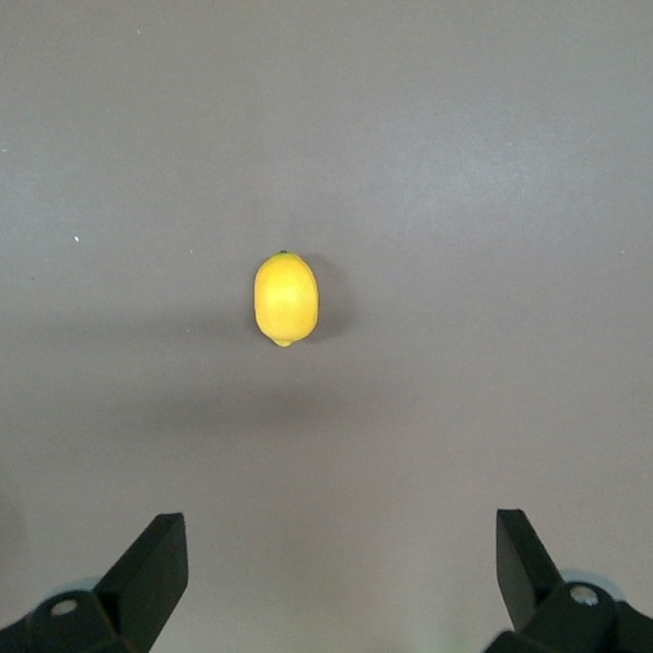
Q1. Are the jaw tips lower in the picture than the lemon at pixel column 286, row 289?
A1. Yes.

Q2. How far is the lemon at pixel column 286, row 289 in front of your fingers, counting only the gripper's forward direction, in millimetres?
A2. 330

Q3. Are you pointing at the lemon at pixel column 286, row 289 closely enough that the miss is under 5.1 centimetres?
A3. No.

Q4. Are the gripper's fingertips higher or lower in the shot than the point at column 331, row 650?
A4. Higher.

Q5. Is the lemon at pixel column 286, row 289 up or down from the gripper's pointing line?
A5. up

